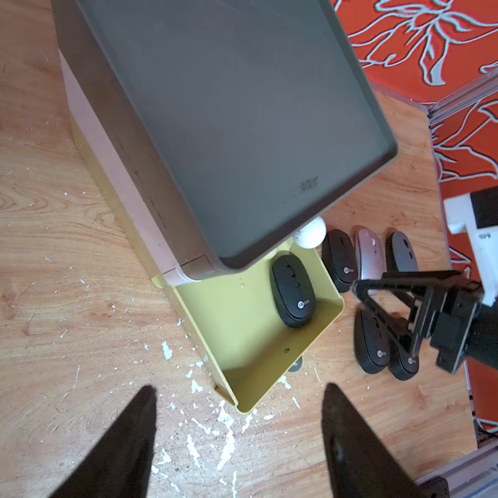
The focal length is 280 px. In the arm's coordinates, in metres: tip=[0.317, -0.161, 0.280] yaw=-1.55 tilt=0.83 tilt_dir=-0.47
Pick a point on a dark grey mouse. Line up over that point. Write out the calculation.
Dark grey mouse: at (294, 293)
Where the gripper would land: (134, 340)
Gap right in the picture: about 0.209 m
Gap up in the picture: about 0.056 m
Picture right, in the arm's axes = (cos(yaw), sin(yaw)) = (cos(-1.55), sin(-1.55)) = (0.021, -1.000)
Picture up, in the arm's axes = (-sin(yaw), cos(yaw)) = (1.000, 0.021)
Move = gap right * picture right + gap up * picture up = 0.209 * (0.021, -1.000) + 0.056 * (1.000, 0.021) = (0.060, -0.208) m
New position = tip + move = (0.317, -0.161) + (0.060, -0.208) = (0.377, -0.369) m
Length of the move = sqrt(0.060^2 + (-0.208)^2) = 0.216 m
Lined up before moving (within 0.02 m)? 0.216 >= 0.02, so no
